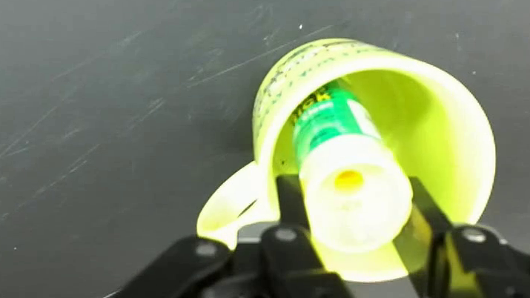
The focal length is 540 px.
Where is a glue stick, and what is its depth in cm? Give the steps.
Position in the image: (357, 189)
Endpoints: (300, 178), (393, 155)
Apparent size = √((393 - 300)² + (178 - 155)²) = 96 px
Physical size ≈ 2.8 cm
Distance from the camera = focal length · physical size / apparent size = 540 · 2.8 / 96 = 15.8 cm
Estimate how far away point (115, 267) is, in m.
0.311
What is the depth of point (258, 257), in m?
0.128
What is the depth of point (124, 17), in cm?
27.1
